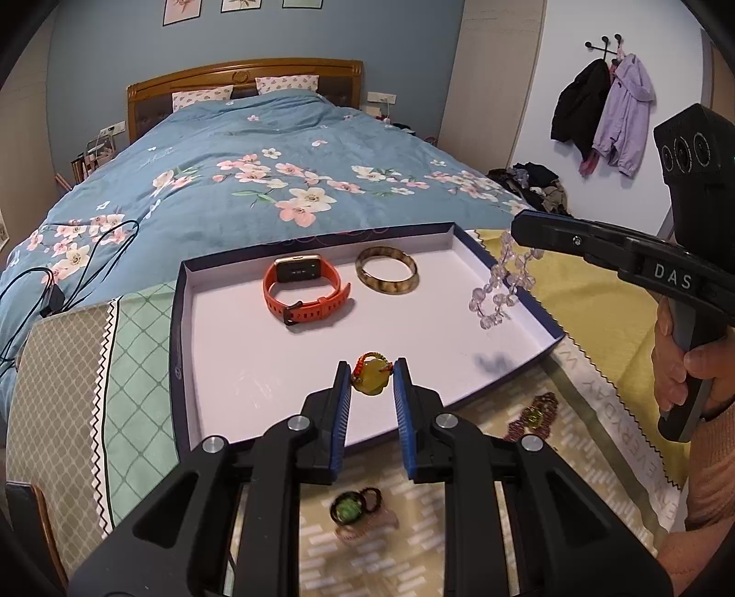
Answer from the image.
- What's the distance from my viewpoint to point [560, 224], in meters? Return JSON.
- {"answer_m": 0.122}
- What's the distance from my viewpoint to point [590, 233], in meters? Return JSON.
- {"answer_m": 0.107}
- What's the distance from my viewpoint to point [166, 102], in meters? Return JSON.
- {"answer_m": 1.198}
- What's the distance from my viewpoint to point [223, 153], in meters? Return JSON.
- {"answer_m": 0.637}
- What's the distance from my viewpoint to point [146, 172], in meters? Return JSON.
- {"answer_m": 0.608}
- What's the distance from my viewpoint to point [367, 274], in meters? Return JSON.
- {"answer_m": 0.258}
